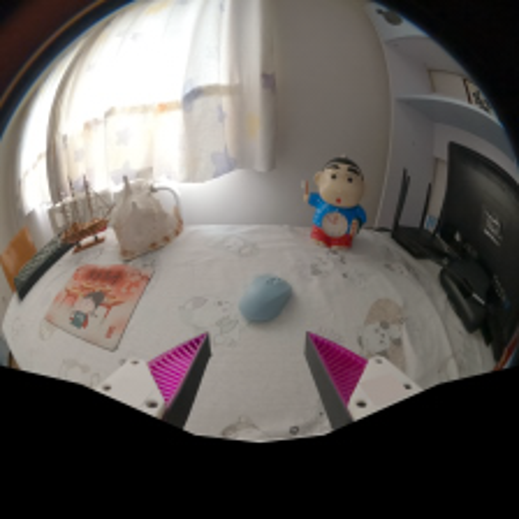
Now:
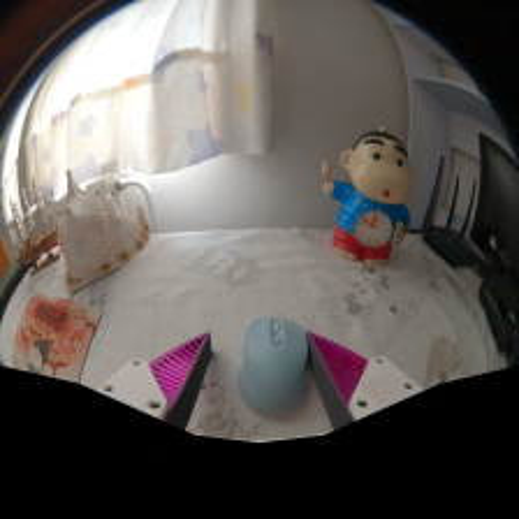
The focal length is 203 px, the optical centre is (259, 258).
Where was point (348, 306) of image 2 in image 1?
[311, 270]
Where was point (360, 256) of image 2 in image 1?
[328, 243]
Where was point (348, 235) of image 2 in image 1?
[319, 229]
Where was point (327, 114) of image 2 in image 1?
[318, 137]
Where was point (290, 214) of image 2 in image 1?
[288, 217]
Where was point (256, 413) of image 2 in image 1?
[248, 317]
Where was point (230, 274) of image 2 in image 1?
[239, 250]
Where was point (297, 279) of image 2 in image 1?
[281, 254]
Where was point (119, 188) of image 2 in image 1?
[153, 191]
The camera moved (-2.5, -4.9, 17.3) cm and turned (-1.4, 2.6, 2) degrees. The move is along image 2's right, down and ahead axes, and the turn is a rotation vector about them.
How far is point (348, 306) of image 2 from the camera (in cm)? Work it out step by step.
In image 1: (311, 270)
Lens distortion: too large to triangulate
Depth ≈ 23.7 cm
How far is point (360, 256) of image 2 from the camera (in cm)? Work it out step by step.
In image 1: (328, 243)
Lens distortion: too large to triangulate
Depth ≈ 31.3 cm
